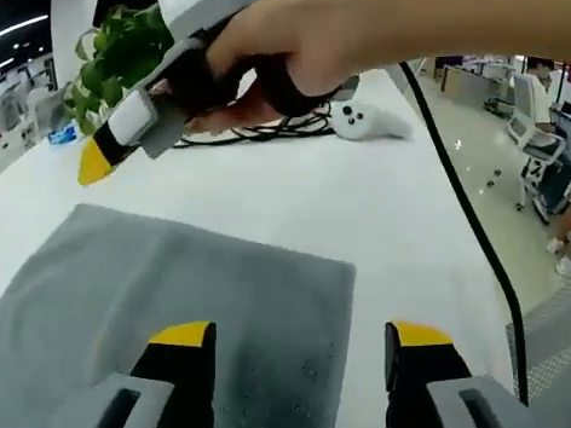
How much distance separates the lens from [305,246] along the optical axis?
0.21m

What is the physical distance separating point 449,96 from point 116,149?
226.00 inches

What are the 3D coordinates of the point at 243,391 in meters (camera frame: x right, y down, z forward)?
(-0.026, 0.100, 0.119)

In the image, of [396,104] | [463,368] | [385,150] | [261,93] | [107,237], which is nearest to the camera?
[463,368]

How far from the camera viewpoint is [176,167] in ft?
1.06

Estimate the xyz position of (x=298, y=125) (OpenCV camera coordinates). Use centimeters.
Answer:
(1.9, -14.4, 40.1)

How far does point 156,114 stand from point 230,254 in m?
0.12

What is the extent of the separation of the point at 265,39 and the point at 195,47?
3.9 centimetres

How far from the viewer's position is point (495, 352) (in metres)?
0.11

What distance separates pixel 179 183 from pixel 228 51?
0.21 m

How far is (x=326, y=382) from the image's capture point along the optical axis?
12.3cm

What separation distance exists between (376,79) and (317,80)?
1005 mm

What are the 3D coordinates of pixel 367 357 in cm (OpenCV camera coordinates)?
(4.7, 8.7, 13.3)

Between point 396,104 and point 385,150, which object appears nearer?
point 385,150

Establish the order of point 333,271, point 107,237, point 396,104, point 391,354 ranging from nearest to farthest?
point 391,354 < point 333,271 < point 107,237 < point 396,104

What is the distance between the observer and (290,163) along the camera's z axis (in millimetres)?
319

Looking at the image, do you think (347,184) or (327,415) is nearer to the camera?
(327,415)

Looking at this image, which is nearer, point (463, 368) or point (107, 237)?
point (463, 368)

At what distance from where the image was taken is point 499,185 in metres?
1.78

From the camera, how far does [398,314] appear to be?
0.504 feet

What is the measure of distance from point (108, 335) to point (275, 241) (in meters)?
0.16

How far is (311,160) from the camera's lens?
327 mm

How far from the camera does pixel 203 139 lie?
395mm
